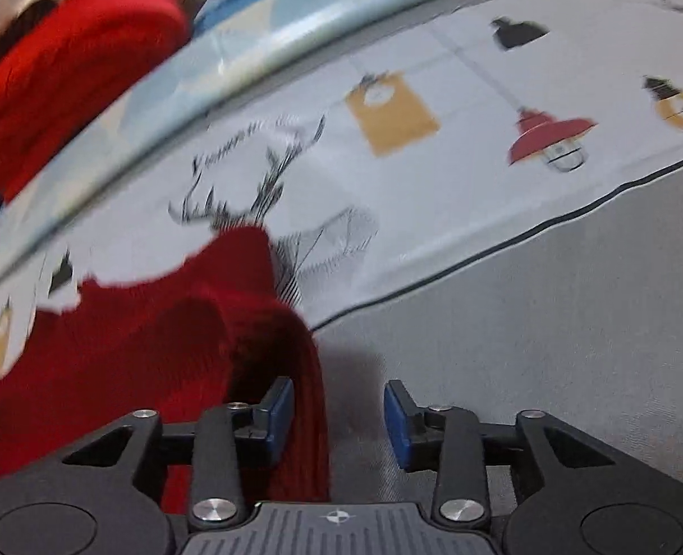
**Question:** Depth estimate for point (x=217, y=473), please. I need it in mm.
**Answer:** 66 mm

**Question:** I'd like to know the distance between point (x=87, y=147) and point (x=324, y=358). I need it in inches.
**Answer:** 25.0 in

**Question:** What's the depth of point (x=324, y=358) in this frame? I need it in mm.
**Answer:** 253 mm

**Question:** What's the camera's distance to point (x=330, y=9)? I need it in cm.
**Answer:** 50.0 cm

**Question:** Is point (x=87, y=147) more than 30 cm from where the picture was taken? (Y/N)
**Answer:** Y

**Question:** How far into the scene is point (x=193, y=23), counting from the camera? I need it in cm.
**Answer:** 68.9 cm

